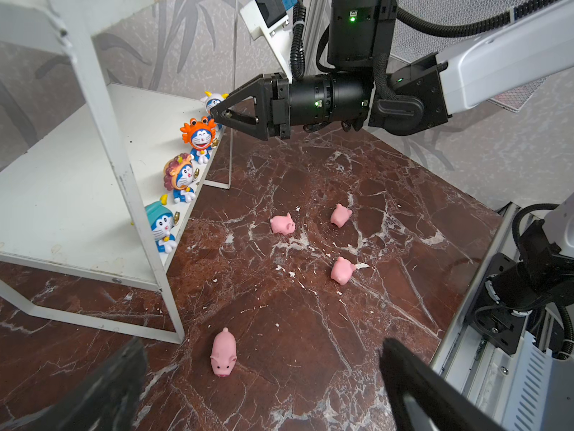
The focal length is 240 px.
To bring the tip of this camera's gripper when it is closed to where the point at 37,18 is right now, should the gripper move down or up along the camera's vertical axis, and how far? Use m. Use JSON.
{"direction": "up", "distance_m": 0.106}

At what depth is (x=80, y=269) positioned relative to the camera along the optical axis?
18.5cm

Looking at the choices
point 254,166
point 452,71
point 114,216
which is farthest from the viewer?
point 254,166

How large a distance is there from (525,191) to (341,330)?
0.611 m

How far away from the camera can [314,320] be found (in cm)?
37.4

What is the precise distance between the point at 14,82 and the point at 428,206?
2.844ft

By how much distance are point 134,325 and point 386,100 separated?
1.355 ft

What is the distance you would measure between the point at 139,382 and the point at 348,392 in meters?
0.318

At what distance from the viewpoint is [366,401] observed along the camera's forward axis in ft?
1.070

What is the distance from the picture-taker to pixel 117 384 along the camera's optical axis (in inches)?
2.84

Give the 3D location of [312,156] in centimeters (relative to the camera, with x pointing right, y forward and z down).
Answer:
(6.1, 63.3, -14.3)

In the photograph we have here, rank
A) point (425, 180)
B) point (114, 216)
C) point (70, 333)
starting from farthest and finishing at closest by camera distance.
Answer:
point (425, 180)
point (70, 333)
point (114, 216)

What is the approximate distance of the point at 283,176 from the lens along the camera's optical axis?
56.2 centimetres

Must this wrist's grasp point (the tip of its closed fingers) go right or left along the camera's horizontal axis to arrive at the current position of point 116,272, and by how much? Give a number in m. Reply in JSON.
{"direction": "left", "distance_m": 0.134}

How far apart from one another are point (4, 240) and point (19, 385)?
0.607 ft

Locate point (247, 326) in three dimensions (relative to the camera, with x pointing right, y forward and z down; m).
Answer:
(-0.059, 0.346, 0.150)

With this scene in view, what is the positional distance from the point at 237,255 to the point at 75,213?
0.787ft

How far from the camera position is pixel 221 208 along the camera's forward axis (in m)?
0.466

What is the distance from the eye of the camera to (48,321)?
0.946 feet

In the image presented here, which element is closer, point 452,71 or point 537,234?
point 452,71

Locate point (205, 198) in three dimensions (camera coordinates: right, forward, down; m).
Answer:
(-0.166, 0.473, -0.031)

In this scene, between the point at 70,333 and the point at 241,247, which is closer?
the point at 70,333

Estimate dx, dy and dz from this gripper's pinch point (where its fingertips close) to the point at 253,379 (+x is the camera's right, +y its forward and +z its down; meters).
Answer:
(-0.035, 0.215, 0.147)

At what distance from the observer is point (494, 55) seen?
0.245 meters

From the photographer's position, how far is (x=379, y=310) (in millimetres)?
409

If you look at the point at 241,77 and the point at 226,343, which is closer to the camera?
the point at 226,343

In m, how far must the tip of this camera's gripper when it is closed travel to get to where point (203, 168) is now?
0.239
